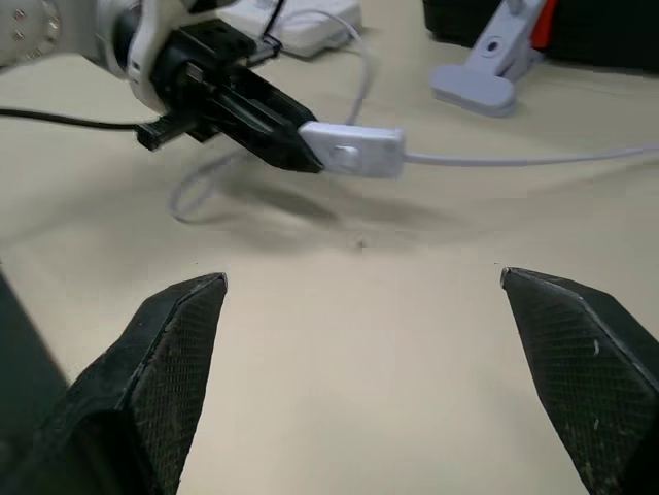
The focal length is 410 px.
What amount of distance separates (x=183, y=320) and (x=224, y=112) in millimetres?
170

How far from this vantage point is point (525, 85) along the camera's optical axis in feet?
1.121

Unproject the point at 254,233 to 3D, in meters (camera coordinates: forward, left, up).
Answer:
(0.271, 0.046, 0.009)

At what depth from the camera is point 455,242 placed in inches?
9.35

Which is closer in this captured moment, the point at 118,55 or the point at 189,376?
the point at 189,376

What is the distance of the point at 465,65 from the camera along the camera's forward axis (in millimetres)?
345

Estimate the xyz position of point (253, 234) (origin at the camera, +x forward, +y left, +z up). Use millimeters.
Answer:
(270, 47, 8)

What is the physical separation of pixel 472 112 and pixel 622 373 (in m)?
0.303

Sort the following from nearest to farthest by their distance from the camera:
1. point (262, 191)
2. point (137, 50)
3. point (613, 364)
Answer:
point (613, 364)
point (137, 50)
point (262, 191)

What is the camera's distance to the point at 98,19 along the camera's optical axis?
0.768ft

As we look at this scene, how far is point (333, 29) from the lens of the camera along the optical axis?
1.376 ft

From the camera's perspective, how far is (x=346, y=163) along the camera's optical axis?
0.214 meters

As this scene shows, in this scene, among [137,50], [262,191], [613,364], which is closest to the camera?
[613,364]

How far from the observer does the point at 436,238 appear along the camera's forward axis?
0.242 m

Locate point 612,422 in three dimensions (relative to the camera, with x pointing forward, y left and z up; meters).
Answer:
(0.063, -0.045, -0.028)

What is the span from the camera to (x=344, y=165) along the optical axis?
216 millimetres

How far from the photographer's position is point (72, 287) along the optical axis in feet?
0.869

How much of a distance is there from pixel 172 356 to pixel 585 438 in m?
0.073

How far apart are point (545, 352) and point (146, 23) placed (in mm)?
233

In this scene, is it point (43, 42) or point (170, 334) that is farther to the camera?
point (43, 42)

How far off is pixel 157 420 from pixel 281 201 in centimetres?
23.0

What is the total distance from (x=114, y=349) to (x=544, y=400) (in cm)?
8.3
